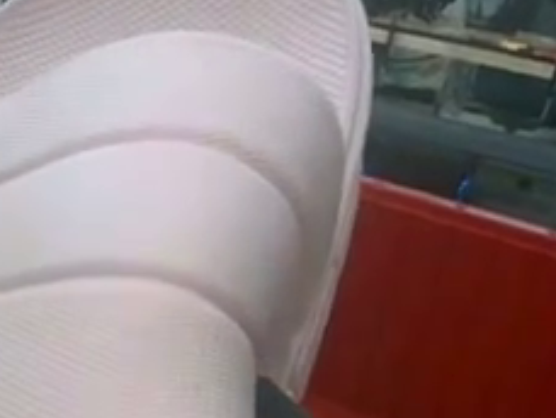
### Please report the distance between the lens and the point at (47, 156). Report lengths in centimeters.
14.9

### Please report the distance between the lens and the point at (193, 205). Report lengths in centimeters.
13.1

### Please report the distance between the lens and the point at (358, 309). Report lengths in centimeters.
67.8

### Please report the distance between the lens and the point at (64, 249). Report lengths in centimeters.
12.6

